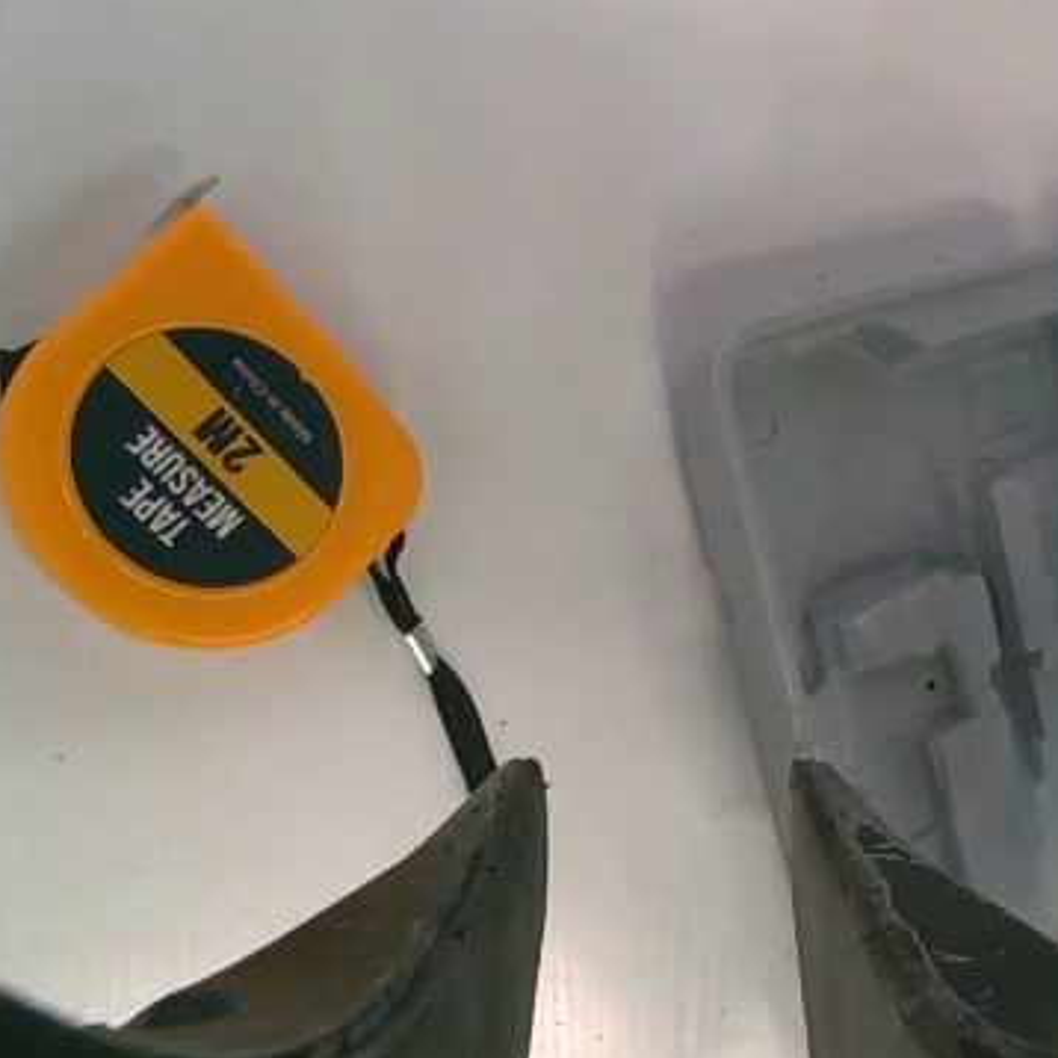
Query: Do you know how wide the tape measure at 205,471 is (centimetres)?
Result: 5.7 cm
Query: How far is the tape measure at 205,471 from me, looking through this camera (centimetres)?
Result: 18.0 cm from the camera.
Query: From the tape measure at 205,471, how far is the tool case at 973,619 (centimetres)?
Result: Roughly 17.4 cm in a straight line.
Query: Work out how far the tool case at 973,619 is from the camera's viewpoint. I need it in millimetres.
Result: It's about 275 mm away.
